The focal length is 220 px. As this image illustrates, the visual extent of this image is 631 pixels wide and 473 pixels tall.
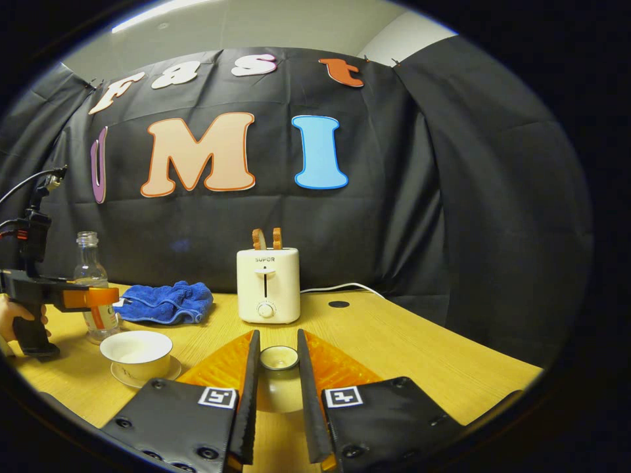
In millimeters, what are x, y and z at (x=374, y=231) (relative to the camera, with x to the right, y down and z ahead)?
(200, -19, 691)

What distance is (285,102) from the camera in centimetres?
65.4

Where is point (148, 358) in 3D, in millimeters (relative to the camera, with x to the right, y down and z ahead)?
(-167, 147, 132)

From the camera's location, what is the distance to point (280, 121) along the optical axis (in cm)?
64.7

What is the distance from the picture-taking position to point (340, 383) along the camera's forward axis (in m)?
0.08

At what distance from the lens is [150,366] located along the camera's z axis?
0.13 meters

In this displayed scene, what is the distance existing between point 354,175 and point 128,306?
79.7 cm

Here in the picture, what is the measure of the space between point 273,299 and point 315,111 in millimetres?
740

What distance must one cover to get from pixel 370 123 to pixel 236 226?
0.67 meters

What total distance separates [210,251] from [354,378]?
641mm

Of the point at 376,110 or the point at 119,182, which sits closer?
the point at 119,182

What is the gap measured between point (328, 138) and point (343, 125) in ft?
0.34

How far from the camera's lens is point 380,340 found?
32.2cm

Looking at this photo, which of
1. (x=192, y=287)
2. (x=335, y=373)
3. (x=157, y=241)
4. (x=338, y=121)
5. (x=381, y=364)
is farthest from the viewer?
(x=338, y=121)

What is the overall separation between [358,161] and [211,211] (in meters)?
0.53

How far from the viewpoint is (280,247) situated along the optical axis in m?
0.50

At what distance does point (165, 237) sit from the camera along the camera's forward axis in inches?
22.44

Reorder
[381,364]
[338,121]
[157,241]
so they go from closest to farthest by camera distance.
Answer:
[381,364], [157,241], [338,121]

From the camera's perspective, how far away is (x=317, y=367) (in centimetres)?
9.2

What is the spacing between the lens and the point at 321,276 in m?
0.68

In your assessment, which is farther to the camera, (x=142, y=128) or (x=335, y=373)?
(x=142, y=128)

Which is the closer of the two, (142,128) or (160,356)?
(160,356)

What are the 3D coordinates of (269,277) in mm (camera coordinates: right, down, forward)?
(-88, 92, 401)
